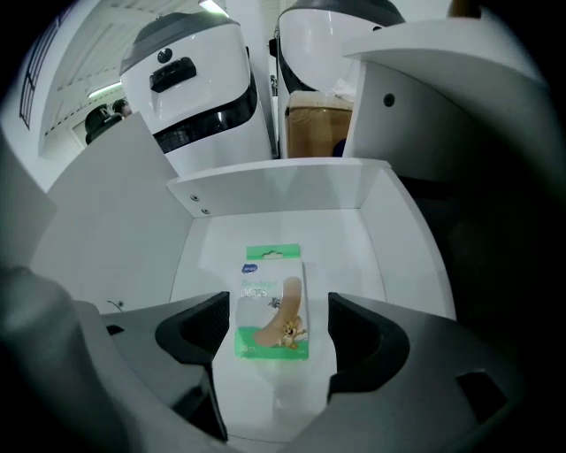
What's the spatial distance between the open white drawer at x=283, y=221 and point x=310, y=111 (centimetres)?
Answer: That's roughly 19 centimetres.
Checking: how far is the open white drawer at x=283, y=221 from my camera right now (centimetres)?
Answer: 19 centimetres, roughly.
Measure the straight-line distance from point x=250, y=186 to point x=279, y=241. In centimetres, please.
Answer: My estimate is 8 centimetres.
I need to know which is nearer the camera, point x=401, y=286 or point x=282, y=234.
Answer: Looks like point x=401, y=286.
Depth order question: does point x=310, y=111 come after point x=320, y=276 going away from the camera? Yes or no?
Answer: yes
